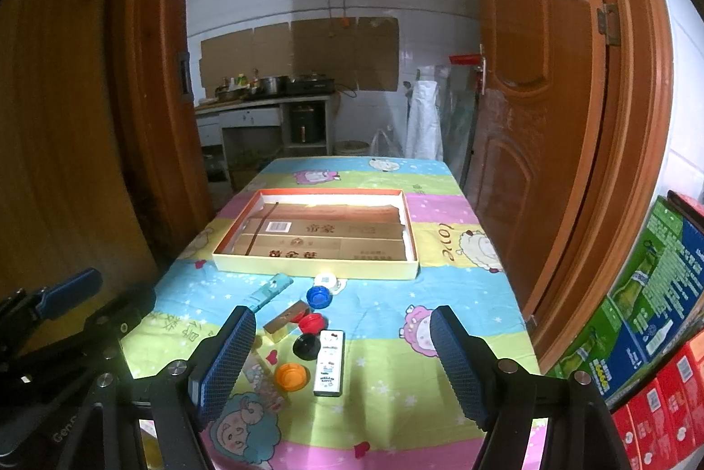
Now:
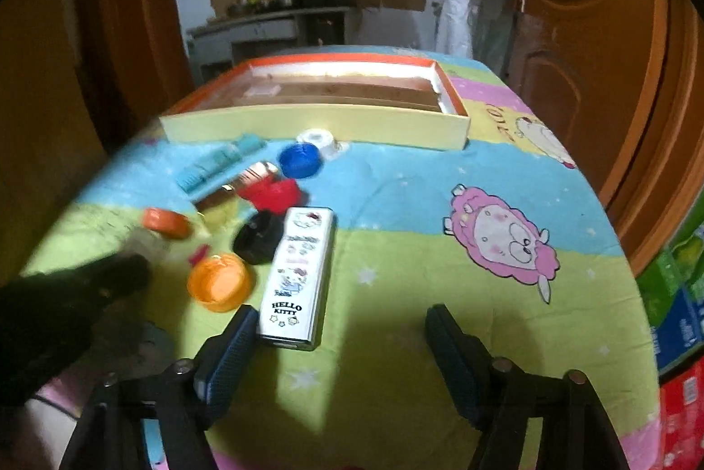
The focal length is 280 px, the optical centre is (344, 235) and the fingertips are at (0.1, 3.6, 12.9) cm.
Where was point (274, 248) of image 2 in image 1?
[316, 353]
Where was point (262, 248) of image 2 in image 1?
[310, 352]
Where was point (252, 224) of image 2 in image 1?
[301, 339]
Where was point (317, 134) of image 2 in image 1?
[326, 277]
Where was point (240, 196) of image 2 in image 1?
[289, 322]
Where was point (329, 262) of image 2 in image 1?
[343, 357]
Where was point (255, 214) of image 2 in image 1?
[302, 334]
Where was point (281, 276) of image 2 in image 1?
[322, 366]
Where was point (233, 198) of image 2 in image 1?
[284, 322]
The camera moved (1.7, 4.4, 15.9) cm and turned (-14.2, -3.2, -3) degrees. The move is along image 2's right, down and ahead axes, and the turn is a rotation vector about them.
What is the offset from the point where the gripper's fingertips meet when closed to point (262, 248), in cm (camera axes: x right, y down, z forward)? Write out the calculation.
Same point in image 1: (310, 352)
Lens distortion: too large to triangulate
Estimated depth ≈ 14.0 cm
Right of the camera = (x - centre x) * depth / focal length = (262 - 344) * 14.0 / 280 = -4.1 cm
Down from the camera = (y - centre y) * depth / focal length = (248 - 235) * 14.0 / 280 = 0.7 cm
Offset = (right, down, depth) - fingertips = (-4.1, 0.7, 14.0) - (0.1, 3.6, 12.9) = (-4.2, -2.9, 1.1) cm
Between the fingers? no
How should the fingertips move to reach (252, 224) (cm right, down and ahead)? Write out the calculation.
Same point in image 1: (301, 339)
Lens distortion: small
With the camera's turn undone = (301, 339) rotated by (14.2, 3.2, 3) degrees = (316, 263)
Shift in x = 316 - 252 = 64 px
Pixels from centre = 316 - 344 = -28 px
Depth = (focal length * move right - pixels from centre * move ahead) / shift = (280 * 1.7 - (-28) * 15.9) / 64 = (476 - (-445.2)) / 64 = 921.2 / 64 = 14.4 cm
Right of the camera ≈ -5.0 cm
Down from the camera ≈ -0.6 cm
Offset = (right, down, depth) - fingertips = (-5.0, -0.6, 14.4) - (0.1, 3.6, 12.9) = (-5.1, -4.2, 1.5) cm
Between the fingers? no
